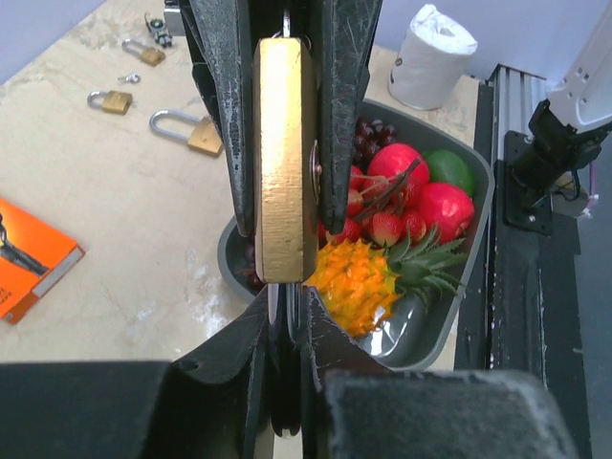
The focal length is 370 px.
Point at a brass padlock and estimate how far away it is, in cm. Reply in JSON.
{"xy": [116, 102], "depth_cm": 53.6}
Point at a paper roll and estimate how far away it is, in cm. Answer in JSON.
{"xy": [438, 48], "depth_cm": 55.0}
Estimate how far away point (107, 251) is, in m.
0.430
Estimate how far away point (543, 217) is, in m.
0.538
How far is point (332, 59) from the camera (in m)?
0.093
